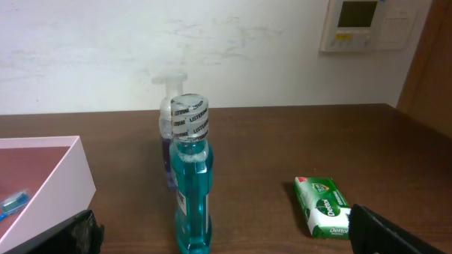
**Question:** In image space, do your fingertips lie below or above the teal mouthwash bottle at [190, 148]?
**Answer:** below

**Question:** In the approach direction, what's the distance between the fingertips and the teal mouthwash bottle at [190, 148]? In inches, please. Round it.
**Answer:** 4 inches

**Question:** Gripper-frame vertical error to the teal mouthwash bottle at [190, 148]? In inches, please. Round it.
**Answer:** down 1 inch

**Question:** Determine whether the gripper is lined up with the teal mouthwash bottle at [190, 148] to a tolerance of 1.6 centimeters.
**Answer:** nope

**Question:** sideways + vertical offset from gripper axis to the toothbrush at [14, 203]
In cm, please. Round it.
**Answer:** left 26 centimeters, then down 14 centimeters

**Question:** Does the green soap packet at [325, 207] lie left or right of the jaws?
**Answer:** right

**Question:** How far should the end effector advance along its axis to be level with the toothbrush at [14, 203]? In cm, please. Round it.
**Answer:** 18 centimeters

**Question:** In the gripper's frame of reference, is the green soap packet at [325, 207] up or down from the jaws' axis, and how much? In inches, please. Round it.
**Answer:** down 5 inches

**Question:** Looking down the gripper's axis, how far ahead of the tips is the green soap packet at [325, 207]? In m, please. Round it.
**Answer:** 0.16 meters

